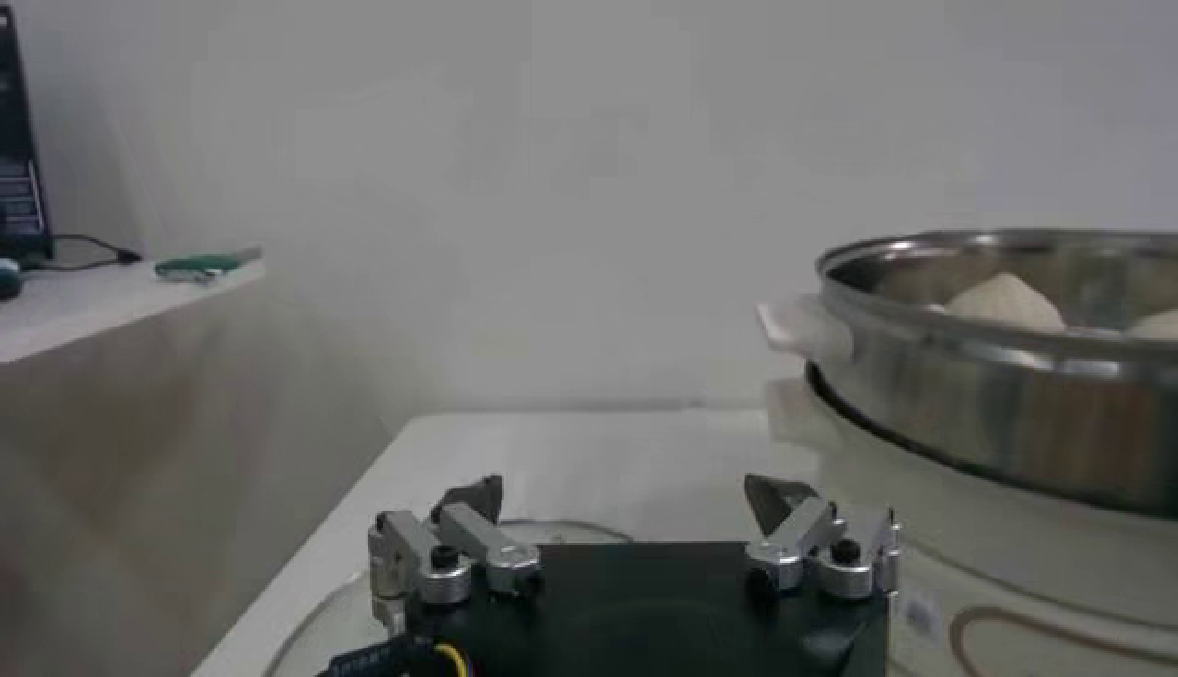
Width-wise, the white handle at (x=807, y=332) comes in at 4.2 centimeters.
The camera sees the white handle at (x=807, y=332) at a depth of 34.0 centimeters.
